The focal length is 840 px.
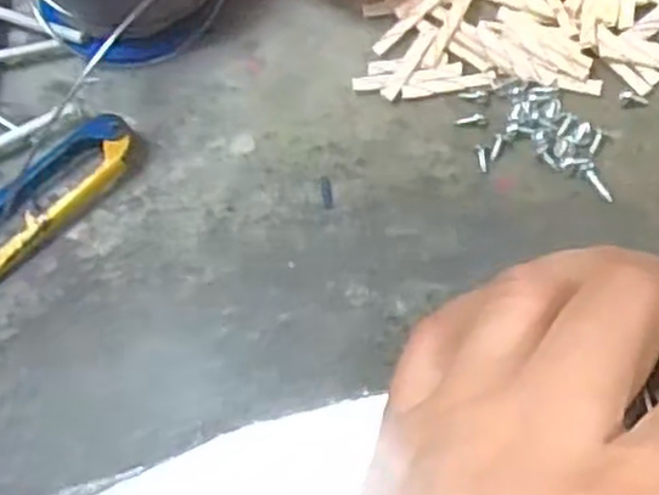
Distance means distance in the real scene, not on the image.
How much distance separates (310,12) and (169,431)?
0.472ft

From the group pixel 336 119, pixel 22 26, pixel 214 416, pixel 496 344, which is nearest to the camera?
pixel 496 344

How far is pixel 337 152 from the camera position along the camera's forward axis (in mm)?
263

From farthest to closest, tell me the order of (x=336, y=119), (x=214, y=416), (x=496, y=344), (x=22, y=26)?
(x=22, y=26) → (x=336, y=119) → (x=214, y=416) → (x=496, y=344)

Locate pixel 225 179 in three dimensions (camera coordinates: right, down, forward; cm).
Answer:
(-3.2, -2.2, 26.6)

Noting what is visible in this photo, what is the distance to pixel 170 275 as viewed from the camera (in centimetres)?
25.6

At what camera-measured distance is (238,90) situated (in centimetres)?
27.6

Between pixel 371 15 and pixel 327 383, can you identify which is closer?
pixel 327 383

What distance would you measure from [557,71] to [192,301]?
0.436 feet

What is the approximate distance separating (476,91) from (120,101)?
116 millimetres

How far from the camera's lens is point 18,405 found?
0.248m

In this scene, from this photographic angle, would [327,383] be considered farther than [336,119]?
No

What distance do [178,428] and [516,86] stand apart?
143 mm

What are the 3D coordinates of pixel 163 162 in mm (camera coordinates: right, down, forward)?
(-52, -27, 271)

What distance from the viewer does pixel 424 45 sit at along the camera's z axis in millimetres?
269

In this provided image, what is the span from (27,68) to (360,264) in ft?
0.444

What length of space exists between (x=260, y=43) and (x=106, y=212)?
2.98 inches

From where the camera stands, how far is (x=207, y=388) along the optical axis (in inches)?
9.50

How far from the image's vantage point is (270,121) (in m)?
0.270

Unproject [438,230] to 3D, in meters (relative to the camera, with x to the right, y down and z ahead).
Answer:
(0.033, -0.005, 0.251)

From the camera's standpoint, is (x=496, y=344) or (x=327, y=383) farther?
(x=327, y=383)

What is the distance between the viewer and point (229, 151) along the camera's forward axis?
26.9 centimetres

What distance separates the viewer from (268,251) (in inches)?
10.02
